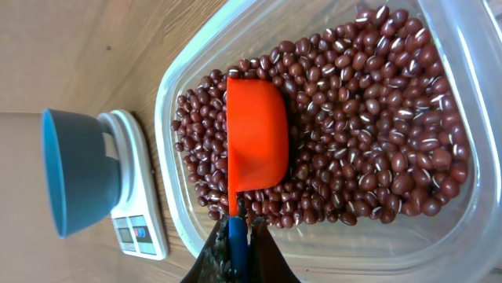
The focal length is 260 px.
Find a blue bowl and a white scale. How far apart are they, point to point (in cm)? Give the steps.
Blue bowl: pixel (82, 173), depth ~ 28.1 cm
White scale: pixel (136, 218), depth ~ 34.8 cm
Difference across the image ~ 7.7 cm
Depth difference = 34.8 - 28.1 = 6.7 cm
Straight-line distance = sqrt(difference across the image**2 + depth difference**2) = sqrt(7.7**2 + 6.7**2) = 10.2 cm
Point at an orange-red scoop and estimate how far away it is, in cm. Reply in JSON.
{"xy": [256, 121], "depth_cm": 11.5}
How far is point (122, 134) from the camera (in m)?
0.333
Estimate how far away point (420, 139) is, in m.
0.098
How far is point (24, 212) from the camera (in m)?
0.887
